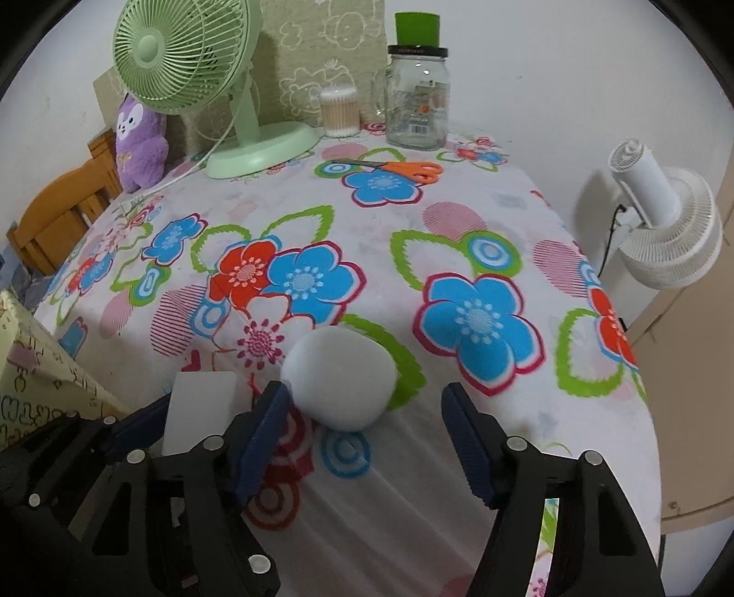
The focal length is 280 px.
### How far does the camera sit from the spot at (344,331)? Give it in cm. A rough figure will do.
14 centimetres

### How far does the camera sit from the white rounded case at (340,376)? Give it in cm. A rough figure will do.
12 centimetres

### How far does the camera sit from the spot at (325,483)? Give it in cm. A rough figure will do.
11 centimetres

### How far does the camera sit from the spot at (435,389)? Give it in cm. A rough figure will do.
13 centimetres

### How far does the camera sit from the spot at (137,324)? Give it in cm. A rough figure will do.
17 centimetres

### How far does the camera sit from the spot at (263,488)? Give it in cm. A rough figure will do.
11 centimetres

